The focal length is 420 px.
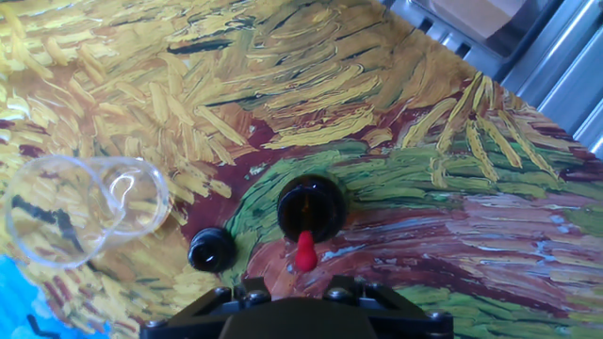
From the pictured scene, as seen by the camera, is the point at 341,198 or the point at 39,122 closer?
the point at 341,198

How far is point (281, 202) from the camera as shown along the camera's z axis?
1.001 feet

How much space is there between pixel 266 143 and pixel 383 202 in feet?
0.406

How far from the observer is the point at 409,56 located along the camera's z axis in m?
0.386

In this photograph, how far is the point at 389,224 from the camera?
39.4 centimetres

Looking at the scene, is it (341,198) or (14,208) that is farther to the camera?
(14,208)

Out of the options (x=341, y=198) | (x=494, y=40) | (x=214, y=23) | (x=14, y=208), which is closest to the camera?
(x=341, y=198)

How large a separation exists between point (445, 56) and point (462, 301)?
22.3cm

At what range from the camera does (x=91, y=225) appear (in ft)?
1.396

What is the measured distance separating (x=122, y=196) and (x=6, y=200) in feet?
0.423

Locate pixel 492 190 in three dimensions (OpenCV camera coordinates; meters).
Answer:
(0.168, 0.022, 0.382)

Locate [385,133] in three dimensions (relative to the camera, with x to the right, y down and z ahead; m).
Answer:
(0.075, -0.030, 0.391)

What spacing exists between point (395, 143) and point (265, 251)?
16.0 cm

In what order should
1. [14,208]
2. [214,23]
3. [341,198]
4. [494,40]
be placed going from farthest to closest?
[14,208]
[214,23]
[494,40]
[341,198]

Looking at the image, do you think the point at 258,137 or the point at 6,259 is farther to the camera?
the point at 6,259

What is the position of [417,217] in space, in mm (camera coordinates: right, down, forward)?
(104, 48, 391)

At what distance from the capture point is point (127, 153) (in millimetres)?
420

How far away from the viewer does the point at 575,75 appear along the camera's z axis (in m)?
0.372

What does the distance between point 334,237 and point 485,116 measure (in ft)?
0.573

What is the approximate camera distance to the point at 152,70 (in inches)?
16.25

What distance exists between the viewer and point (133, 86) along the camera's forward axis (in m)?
0.416

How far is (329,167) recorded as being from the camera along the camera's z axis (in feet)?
1.307

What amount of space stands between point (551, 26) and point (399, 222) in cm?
21.7
